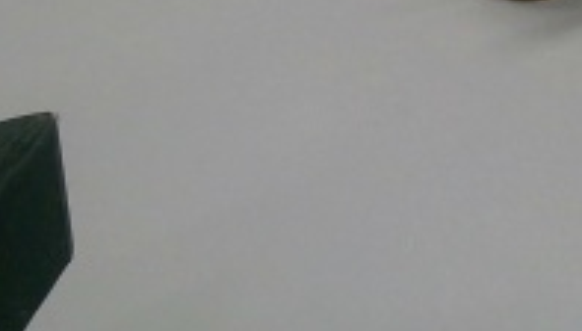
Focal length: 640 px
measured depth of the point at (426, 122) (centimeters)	27.7
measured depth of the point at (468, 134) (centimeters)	27.3
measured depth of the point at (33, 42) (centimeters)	29.6
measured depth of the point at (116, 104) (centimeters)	26.8
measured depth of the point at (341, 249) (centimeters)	21.8
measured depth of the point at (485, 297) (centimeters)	20.9
